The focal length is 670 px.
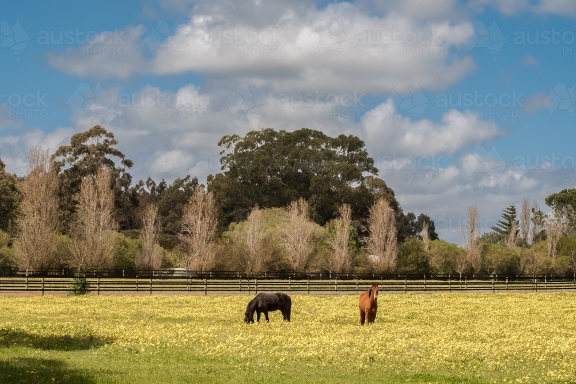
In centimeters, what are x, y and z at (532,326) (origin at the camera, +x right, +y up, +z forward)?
(982, -539, 2683)

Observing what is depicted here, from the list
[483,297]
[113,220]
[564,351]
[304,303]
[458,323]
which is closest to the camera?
[564,351]

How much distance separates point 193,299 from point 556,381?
2717 cm

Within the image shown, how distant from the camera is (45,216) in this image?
6431 centimetres

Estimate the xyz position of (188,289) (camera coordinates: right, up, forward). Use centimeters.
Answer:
(-688, -678, 4625)

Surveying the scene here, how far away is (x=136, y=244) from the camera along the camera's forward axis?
75125 mm

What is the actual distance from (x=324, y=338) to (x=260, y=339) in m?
2.10

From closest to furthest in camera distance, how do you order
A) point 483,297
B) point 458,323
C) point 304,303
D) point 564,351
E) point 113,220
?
point 564,351
point 458,323
point 304,303
point 483,297
point 113,220

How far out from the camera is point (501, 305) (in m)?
39.1

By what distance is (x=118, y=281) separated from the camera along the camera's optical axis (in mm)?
56844

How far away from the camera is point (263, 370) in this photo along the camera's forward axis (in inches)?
632

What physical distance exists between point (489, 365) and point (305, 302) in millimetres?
22053

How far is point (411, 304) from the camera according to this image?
127 ft

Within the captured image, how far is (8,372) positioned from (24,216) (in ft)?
189

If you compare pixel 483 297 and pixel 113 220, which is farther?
pixel 113 220

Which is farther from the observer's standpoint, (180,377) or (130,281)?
(130,281)

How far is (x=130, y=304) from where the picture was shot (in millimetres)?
35500

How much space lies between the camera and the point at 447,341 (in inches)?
826

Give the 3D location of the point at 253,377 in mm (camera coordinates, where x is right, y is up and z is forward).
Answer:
(-792, -4231, 15188)

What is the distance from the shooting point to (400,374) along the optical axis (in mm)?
15781

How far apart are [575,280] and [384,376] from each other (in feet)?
187

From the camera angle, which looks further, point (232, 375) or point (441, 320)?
point (441, 320)

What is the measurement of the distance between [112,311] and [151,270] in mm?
35570
